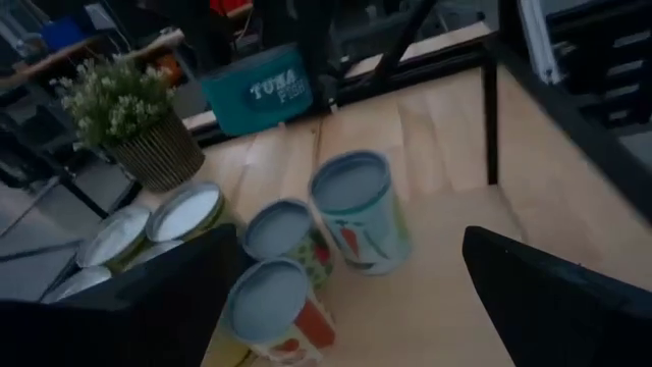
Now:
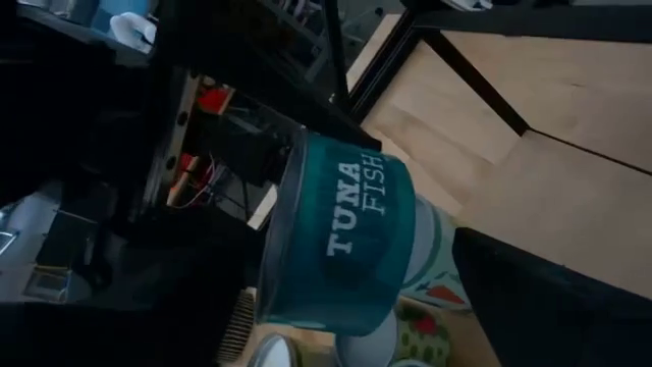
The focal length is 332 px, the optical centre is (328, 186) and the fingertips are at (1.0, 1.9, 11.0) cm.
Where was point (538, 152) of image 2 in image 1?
[488, 203]
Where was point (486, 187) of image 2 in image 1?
[435, 199]
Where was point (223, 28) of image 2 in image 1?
out of view
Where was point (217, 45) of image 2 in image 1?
out of view
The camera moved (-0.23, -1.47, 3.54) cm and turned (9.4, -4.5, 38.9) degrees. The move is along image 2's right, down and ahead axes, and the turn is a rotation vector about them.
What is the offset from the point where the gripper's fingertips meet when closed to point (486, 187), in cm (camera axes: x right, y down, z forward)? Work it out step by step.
Same point in image 1: (435, 199)
Lens distortion: small
Corrected for the turn = (435, 199) rotated by (-9.4, 4.5, -38.9) degrees = (465, 170)
Shift in x = 465 - 486 = -21 px
Pixels from centre = 465 - 328 = 137 px
Depth = (focal length * move right - pixels from centre * move ahead) / shift = (332 * (-0.23) - 137 * 3.54) / (-21) = (-76.36 - 484.98) / (-21) = -561.34 / (-21) = 26.7 cm
Right of the camera = (x - centre x) * depth / focal length = (486 - 328) * 26.7 / 332 = 12.7 cm
Down from the camera = (y - centre y) * depth / focal length = (187 - 186) * 26.7 / 332 = 0.1 cm
Offset = (right, down, depth) - fingertips = (12.7, 0.1, 26.7) - (1.0, 1.9, 11.0) = (11.7, -1.8, 15.7) cm
Is that point where the fingertips would close? no
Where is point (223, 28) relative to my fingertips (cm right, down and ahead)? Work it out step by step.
Same point in image 1: out of view, so can't triangulate
Depth by eye ~ 11.3 cm
Right of the camera = (x - centre x) * depth / focal length = (223 - 328) * 11.3 / 332 = -3.6 cm
Down from the camera = (y - centre y) * depth / focal length = (28 - 186) * 11.3 / 332 = -5.4 cm
Offset = (right, down, depth) - fingertips = (-3.6, -5.4, 11.3) - (1.0, 1.9, 11.0) = (-4.6, -7.3, 0.3) cm
Is that point where the fingertips would close? no
